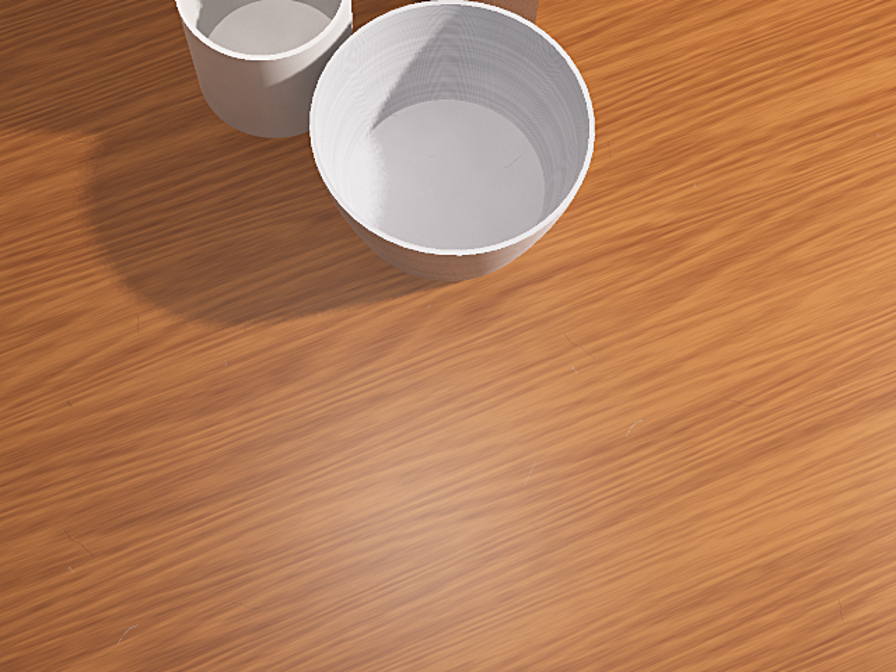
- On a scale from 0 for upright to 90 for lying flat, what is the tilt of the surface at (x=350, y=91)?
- 12°.
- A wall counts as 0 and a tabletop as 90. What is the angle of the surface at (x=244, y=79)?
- 0°.
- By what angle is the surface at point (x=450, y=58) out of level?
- 77°.
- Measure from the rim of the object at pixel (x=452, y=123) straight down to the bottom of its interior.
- 6.4 cm.
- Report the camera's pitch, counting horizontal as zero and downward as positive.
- 71°.
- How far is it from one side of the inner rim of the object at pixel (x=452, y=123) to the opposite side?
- 12.1 cm.
